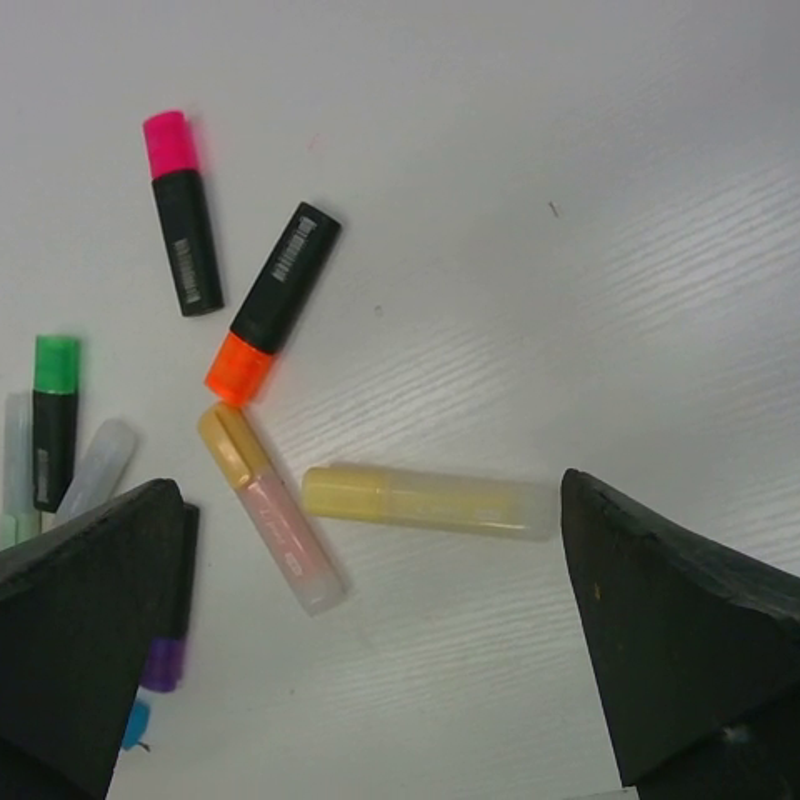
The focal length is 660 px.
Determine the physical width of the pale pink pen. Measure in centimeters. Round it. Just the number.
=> 2
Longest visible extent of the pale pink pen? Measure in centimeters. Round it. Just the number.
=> 12
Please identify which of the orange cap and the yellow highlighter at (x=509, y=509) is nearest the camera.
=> yellow highlighter
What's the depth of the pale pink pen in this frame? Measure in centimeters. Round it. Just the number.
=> 33
